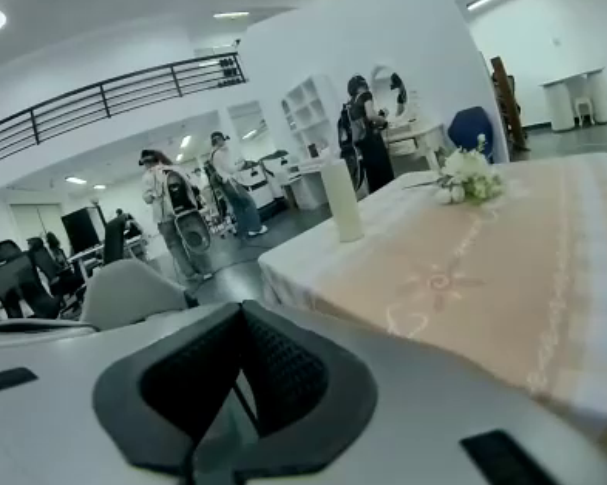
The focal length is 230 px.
**Question:** How far away from the viewer does the spot at pixel (61,94) sit in metres? Round it.
**Answer:** The distance from the camera to the spot at pixel (61,94) is 2.2 m.

**Question:** Estimate how far from the lens the bottle near (342,201) is. Give it in metres. Round it.
**Answer:** Judging by eye, the bottle near (342,201) is 0.5 m from the camera.

**Question:** From the viewpoint of this shot, is the spot at pixel (51,159) under 2 m away? Yes or no?
**Answer:** no

**Question:** What's the distance from my viewpoint to the spot at pixel (111,6) in metres? Round it.
**Answer:** Along the camera's viewing axis, the spot at pixel (111,6) is 2.1 m out.

